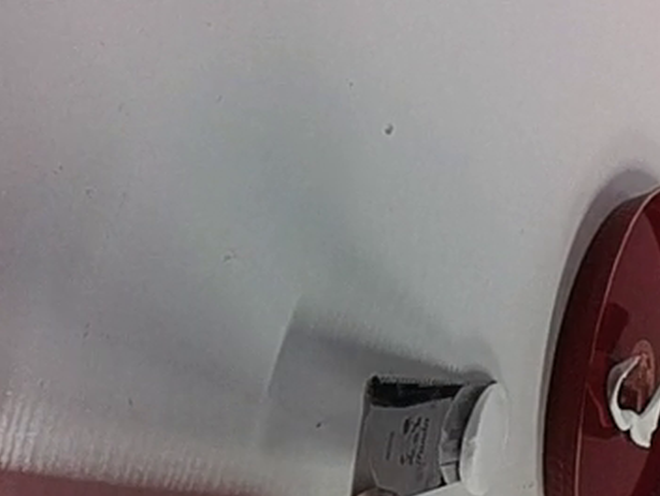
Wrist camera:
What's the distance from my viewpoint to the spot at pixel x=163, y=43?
about 18.6 centimeters

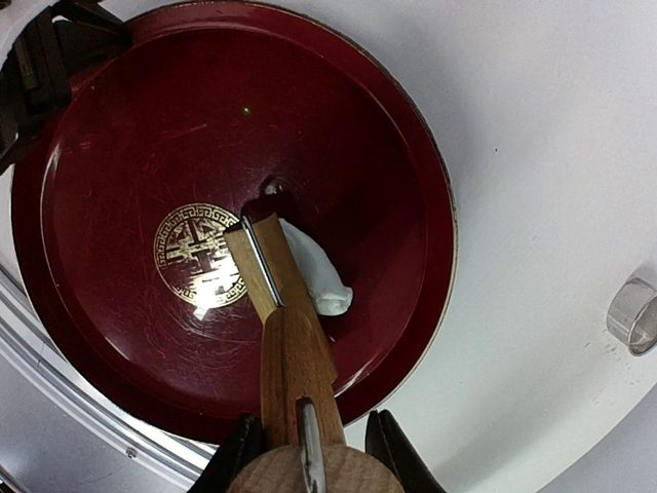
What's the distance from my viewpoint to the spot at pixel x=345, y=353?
about 22.9 centimeters

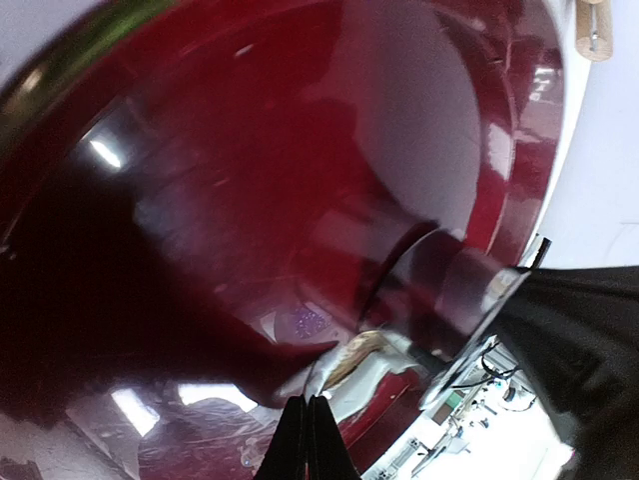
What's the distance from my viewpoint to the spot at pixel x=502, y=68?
about 11.0 centimeters

